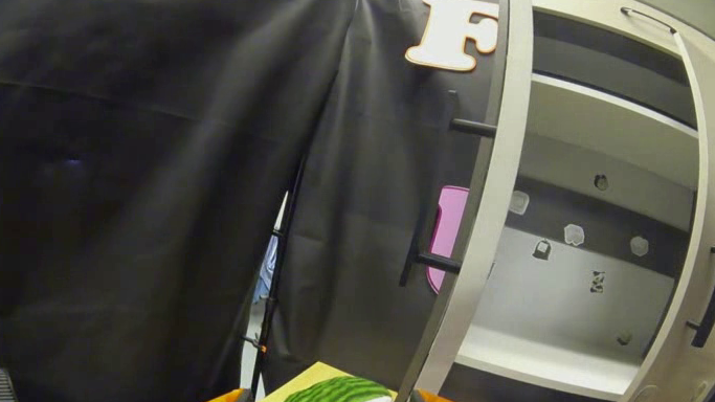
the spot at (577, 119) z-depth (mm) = 485
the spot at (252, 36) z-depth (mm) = 585
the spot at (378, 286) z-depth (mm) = 772
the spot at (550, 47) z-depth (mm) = 526
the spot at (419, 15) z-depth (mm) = 832
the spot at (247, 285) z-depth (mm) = 685
